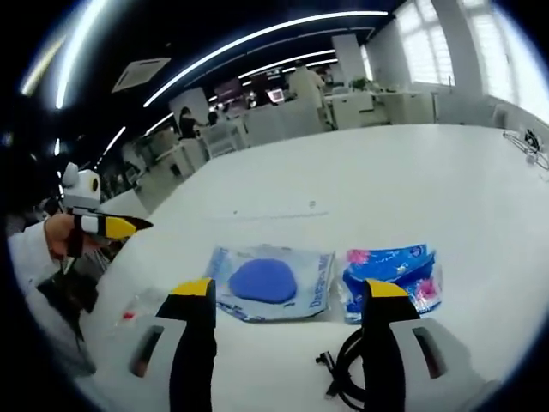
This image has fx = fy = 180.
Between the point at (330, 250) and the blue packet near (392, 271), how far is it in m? 0.108
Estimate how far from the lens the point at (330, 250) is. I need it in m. 0.280
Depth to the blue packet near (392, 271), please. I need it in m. 0.197
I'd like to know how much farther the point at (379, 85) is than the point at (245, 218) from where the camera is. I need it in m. 1.861
